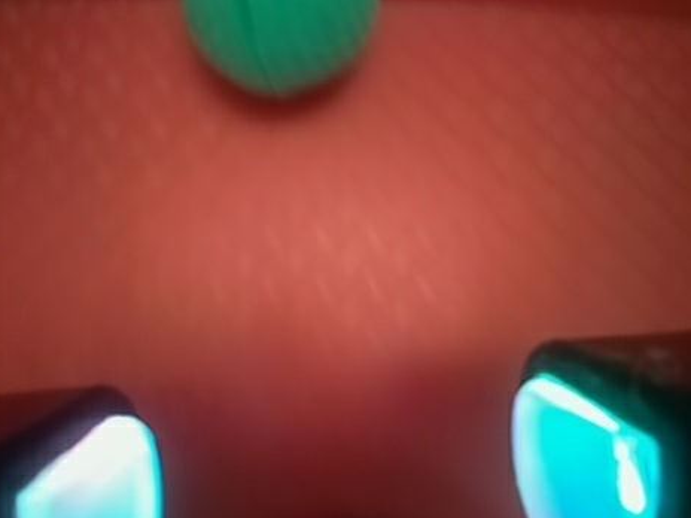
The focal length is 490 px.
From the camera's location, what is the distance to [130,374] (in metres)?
0.104

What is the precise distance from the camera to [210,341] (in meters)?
0.106

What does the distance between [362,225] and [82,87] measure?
71 mm

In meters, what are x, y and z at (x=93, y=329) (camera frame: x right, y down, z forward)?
(-0.054, 0.015, 0.104)

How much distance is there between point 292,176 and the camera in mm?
109

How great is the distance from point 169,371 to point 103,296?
0.070 feet

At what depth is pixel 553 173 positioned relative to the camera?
11.4 cm

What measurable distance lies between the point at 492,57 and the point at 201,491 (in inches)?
4.63

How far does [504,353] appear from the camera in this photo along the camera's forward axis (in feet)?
0.362

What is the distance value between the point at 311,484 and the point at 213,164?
0.073 m

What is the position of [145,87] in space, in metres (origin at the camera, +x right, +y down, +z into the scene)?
(-0.045, -0.039, 0.108)

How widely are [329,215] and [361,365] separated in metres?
0.034

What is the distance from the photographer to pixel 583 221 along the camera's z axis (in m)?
0.114

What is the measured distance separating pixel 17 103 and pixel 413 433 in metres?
0.115

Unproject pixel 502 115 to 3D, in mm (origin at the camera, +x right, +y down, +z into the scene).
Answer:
(37, -34, 114)

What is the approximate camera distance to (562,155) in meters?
0.115

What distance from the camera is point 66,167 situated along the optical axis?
0.106 meters

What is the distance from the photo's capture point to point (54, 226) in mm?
105
